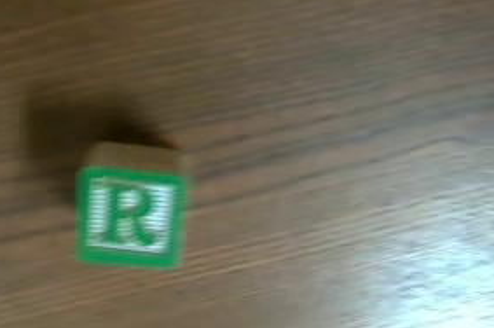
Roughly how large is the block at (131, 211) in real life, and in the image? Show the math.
Actual span ≈ 3.7 cm
Edges: (127, 266), (136, 148)
Span in the image = √((136 - 127)² + (266 - 148)²) = 118 px
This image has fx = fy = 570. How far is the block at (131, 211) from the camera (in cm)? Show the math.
Depth = focal length × actual span / span in the image = 570 × 3.7 / 118 = 17.9 cm
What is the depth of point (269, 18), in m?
0.18
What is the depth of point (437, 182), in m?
0.21
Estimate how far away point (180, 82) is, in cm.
18.5
